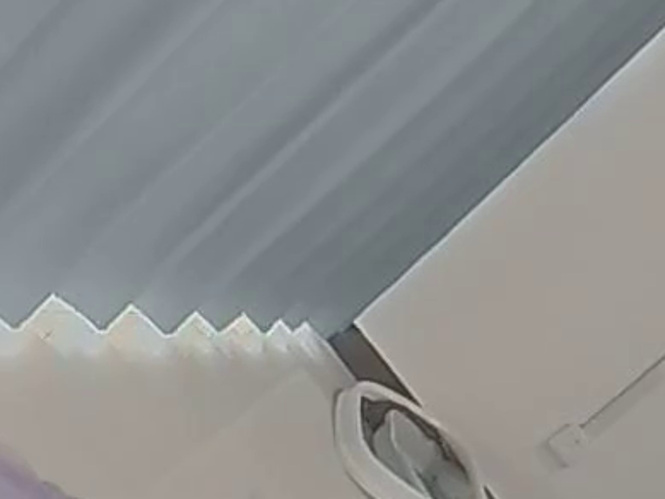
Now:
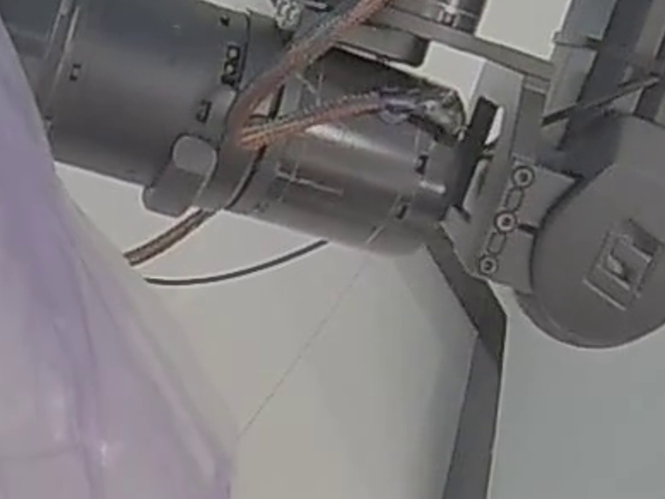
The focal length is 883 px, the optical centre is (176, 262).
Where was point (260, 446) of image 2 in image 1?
out of view
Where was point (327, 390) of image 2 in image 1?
out of view
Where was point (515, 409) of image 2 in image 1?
out of view
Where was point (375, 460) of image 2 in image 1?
out of view
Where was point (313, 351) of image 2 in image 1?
out of view
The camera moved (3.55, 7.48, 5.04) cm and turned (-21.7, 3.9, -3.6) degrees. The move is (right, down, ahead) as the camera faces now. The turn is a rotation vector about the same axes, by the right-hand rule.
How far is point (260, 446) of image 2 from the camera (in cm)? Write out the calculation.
In image 1: out of view, so can't triangulate
Estimated depth ≈ 106.8 cm
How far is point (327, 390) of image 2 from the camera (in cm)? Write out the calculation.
In image 1: out of view, so can't triangulate
Estimated depth ≈ 126.5 cm
